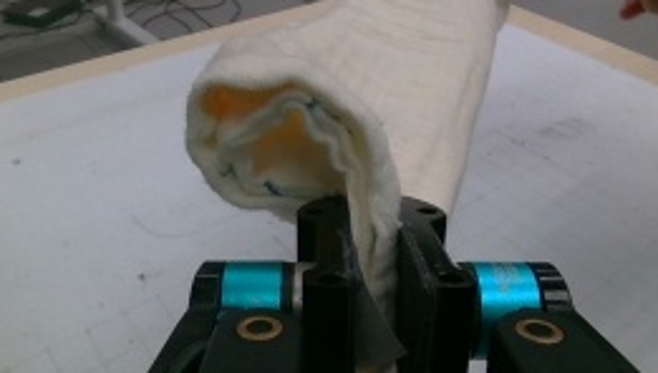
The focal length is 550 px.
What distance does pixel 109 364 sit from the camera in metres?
0.26

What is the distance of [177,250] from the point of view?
0.32 meters

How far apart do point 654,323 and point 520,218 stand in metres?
0.10

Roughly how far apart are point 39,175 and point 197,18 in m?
2.03

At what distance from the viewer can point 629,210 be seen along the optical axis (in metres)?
0.38

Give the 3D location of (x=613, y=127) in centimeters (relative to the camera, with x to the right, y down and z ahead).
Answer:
(23.8, -4.9, 46.6)

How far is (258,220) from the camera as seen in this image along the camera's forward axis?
0.35 metres

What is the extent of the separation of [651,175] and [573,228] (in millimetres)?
101

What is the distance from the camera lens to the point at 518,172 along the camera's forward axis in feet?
1.33

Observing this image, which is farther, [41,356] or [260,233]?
[260,233]

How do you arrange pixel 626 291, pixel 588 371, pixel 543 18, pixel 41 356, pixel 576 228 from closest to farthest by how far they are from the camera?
pixel 588 371 < pixel 41 356 < pixel 626 291 < pixel 576 228 < pixel 543 18

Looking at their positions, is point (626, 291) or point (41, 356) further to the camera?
point (626, 291)

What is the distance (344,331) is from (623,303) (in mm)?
290

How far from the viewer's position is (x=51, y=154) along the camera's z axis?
39.1cm

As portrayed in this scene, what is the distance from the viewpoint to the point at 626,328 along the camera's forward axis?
0.976 ft

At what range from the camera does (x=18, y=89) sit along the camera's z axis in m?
0.48

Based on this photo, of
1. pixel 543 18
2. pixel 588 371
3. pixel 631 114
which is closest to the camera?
pixel 588 371

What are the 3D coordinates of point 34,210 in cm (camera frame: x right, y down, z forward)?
(-18.9, 1.5, 34.4)

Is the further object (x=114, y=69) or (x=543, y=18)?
(x=543, y=18)

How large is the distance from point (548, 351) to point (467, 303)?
0.54 inches

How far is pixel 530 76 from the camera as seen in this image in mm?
530

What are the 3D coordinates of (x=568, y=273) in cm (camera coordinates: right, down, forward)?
(14.3, 5.2, 32.8)

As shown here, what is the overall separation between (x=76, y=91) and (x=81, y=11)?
1916mm
